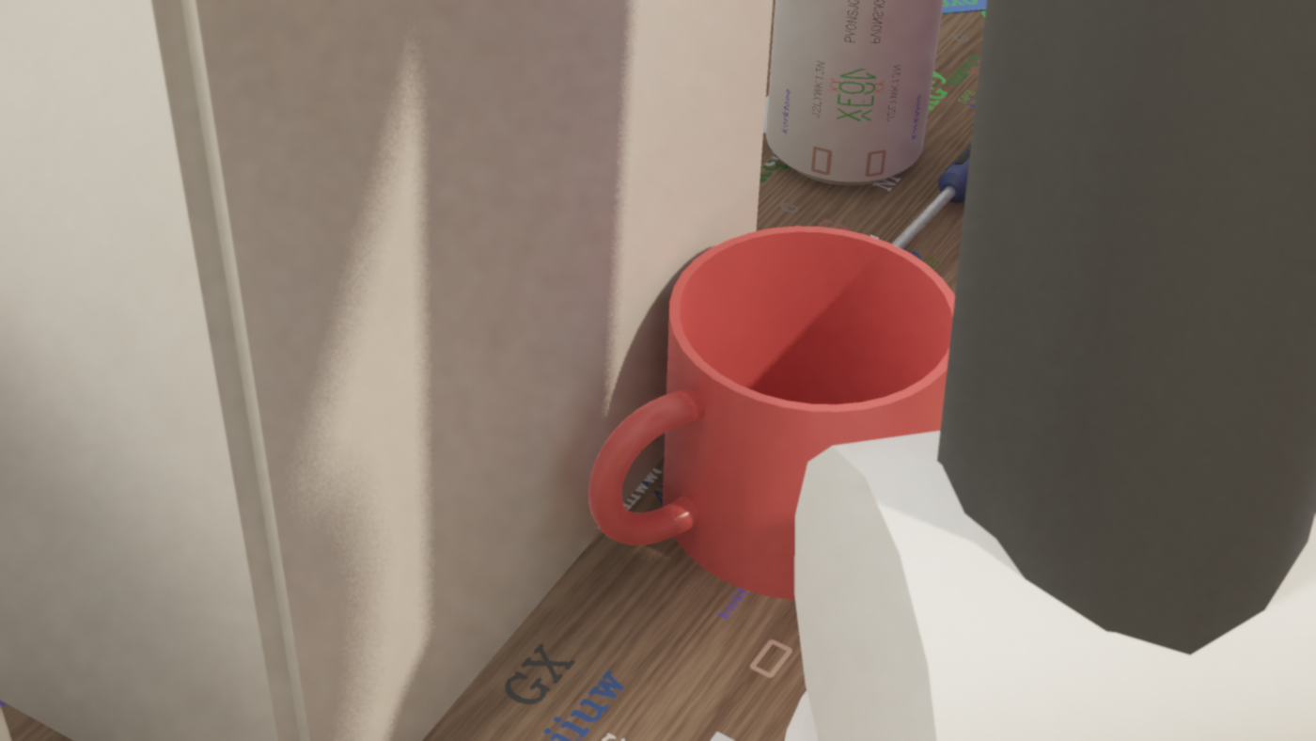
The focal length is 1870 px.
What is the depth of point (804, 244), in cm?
60.1
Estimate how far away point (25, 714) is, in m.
0.54
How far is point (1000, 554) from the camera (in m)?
0.40
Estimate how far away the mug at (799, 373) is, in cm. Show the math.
Physical size ~ 11.8 cm
Opposite edges: (710, 571), (863, 234)
Size in pixels = sqrt((863 - 710)**2 + (571 - 234)**2) = 370 px
Distance = focal length * physical size / size in pixels = 1870 * 11.8 / 370 = 59.6 cm
